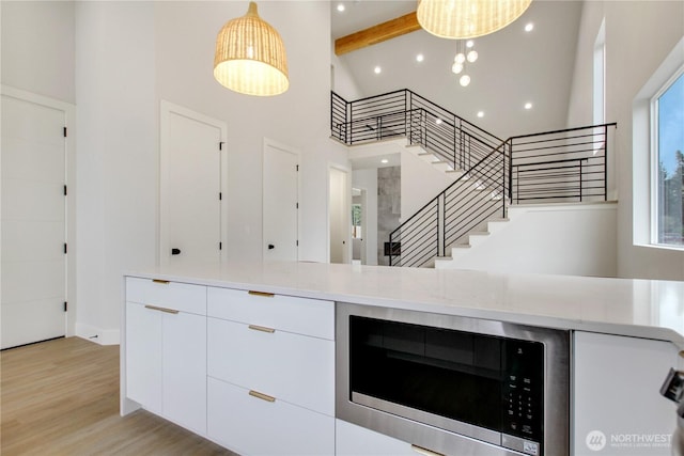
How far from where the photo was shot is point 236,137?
3.90m

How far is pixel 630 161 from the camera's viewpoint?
113 inches

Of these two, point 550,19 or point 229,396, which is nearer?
point 229,396

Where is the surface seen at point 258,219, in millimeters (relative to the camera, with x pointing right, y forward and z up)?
(-1146, 4207, 117)

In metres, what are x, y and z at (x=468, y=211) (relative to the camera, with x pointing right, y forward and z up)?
(2.21, 5.38, 0.28)

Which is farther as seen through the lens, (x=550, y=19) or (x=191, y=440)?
(x=550, y=19)

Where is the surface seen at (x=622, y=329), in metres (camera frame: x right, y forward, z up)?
(0.61, 0.67, -0.22)

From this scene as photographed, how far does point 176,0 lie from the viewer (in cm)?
317

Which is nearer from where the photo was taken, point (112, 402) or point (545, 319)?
point (545, 319)

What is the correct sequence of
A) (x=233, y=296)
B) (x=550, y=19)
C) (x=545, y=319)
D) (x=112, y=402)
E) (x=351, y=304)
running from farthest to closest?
(x=550, y=19)
(x=112, y=402)
(x=233, y=296)
(x=351, y=304)
(x=545, y=319)

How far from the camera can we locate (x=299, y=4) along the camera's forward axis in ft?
16.5

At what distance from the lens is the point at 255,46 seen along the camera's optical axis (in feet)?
6.11

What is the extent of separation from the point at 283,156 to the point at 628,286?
4.31m

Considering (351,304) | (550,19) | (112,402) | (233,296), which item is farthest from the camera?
(550,19)

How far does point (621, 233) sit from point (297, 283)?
377 centimetres

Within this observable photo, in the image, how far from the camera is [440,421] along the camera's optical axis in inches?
35.4

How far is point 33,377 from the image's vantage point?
2.25m

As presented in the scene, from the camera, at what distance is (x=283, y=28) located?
468 cm

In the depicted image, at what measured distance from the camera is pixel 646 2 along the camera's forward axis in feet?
7.72

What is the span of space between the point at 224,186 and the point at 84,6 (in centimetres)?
213

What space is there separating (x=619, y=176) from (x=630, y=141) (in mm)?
566

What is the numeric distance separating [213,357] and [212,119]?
3.00 meters

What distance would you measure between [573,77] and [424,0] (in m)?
6.89
